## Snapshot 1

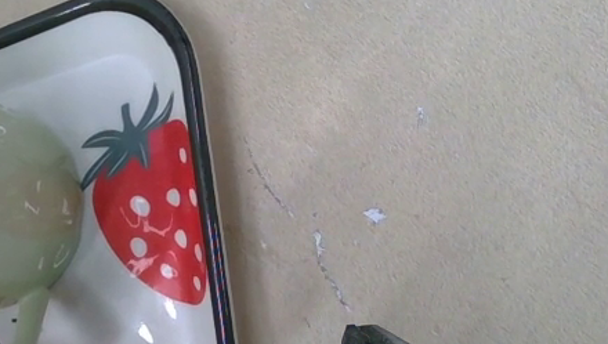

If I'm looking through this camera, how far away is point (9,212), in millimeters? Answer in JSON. {"estimate_mm": 190}
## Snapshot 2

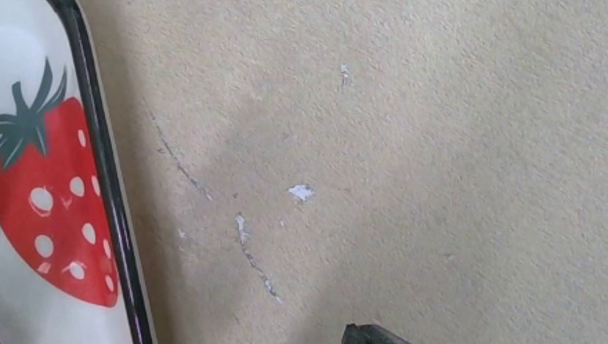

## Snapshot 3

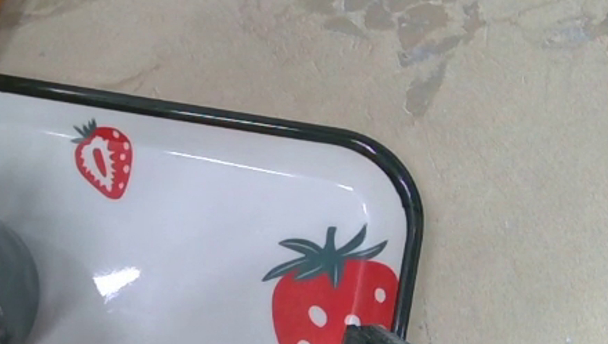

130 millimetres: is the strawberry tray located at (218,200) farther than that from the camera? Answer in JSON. {"estimate": true}
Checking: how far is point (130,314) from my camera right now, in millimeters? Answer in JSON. {"estimate_mm": 271}
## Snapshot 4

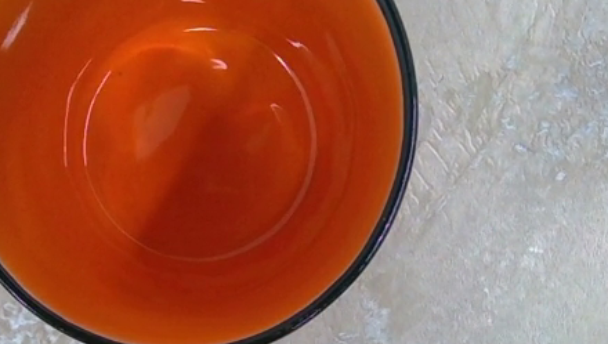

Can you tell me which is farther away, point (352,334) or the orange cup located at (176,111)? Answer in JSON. {"estimate": "point (352,334)"}
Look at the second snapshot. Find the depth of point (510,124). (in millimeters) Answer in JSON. {"estimate_mm": 173}
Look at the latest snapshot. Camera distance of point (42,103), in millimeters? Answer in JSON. {"estimate_mm": 125}
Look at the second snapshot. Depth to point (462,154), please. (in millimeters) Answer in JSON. {"estimate_mm": 175}
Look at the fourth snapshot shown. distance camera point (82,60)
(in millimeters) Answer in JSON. {"estimate_mm": 134}
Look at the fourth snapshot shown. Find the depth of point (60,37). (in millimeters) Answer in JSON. {"estimate_mm": 123}
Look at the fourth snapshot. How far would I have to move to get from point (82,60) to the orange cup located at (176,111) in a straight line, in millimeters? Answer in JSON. {"estimate_mm": 28}
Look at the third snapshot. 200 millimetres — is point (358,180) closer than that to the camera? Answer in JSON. {"estimate": false}
